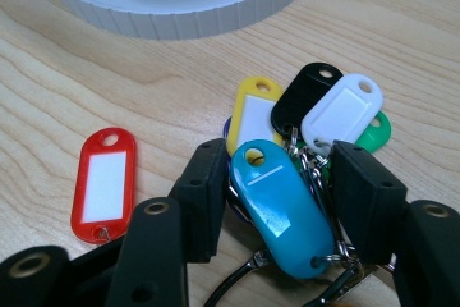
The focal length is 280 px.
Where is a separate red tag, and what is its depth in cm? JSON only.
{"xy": [105, 183], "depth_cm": 10.5}
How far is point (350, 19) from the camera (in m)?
0.147
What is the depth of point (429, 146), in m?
0.119
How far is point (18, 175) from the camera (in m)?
0.111
